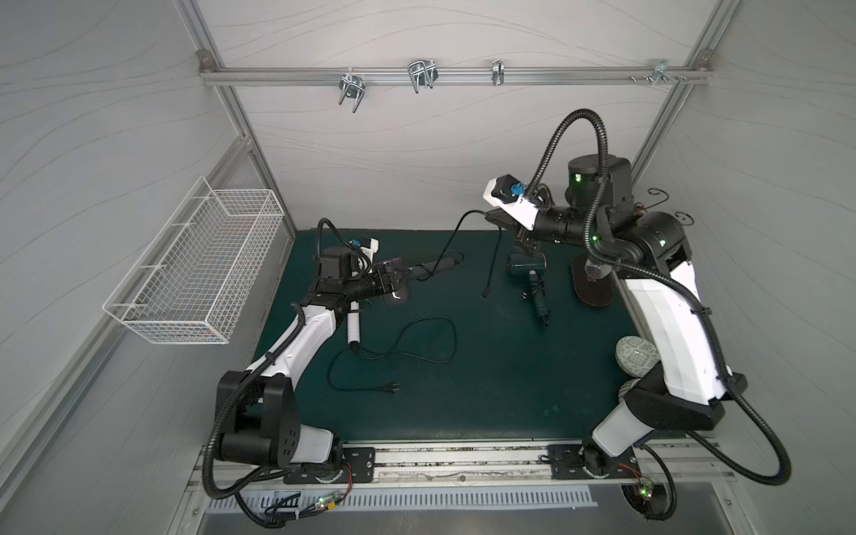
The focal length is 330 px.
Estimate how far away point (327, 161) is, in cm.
102.2
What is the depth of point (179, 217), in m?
0.713
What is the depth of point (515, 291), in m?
1.046
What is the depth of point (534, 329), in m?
1.009
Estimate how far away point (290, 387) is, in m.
0.438
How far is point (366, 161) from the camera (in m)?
1.038
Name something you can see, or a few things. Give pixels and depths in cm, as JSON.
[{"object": "green hair dryer", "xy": [544, 308], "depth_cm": 99.1}, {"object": "grey dryer black cord", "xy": [546, 362], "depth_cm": 91.7}, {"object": "white dryer black cord", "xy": [394, 393], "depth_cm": 85.6}]
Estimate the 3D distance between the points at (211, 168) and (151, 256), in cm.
29.7
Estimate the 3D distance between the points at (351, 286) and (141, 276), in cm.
38.2
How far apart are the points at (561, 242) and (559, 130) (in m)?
0.161
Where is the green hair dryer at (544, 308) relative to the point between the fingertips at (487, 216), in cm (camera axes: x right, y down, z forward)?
23.7, 22.4, 40.6
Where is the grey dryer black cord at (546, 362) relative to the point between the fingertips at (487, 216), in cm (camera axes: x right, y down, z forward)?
21.8, 36.4, 33.2
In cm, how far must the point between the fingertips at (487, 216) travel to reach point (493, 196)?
12.1
